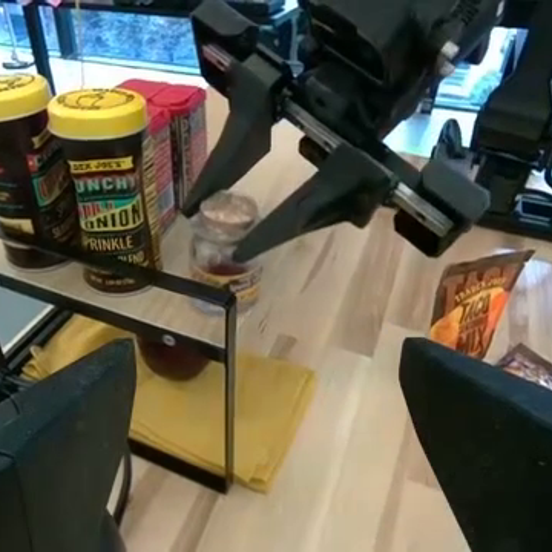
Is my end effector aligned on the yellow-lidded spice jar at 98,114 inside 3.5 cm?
No.
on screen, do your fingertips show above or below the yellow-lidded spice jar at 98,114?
Below.
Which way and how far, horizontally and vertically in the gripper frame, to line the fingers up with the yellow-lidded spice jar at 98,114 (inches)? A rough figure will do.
3 left, 2 up
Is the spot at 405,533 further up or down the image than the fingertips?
Down.
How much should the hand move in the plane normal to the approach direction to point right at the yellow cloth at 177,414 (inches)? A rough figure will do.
2 left, 7 down
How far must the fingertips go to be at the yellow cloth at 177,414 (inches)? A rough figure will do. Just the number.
12
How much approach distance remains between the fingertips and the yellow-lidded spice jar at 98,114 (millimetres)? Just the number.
151
